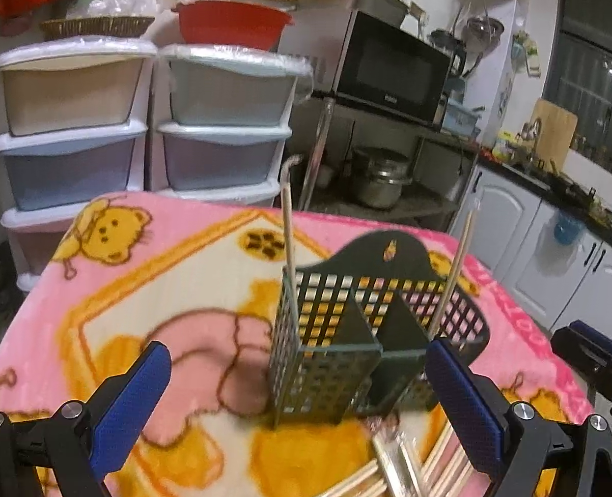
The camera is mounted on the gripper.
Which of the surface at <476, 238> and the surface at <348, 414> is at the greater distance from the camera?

The surface at <476, 238>.

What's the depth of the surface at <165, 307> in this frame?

33.0 cm.

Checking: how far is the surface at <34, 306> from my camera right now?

26.2 cm.

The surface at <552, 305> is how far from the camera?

129.5 cm.

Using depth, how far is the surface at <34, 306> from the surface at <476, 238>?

187.1 cm.

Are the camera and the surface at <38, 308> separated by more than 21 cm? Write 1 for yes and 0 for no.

1

